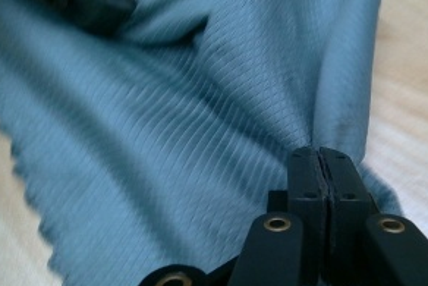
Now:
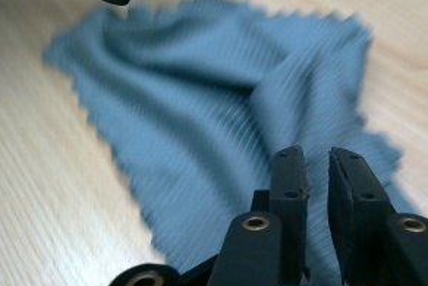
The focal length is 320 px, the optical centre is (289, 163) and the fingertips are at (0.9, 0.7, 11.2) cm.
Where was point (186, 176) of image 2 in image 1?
[102, 178]
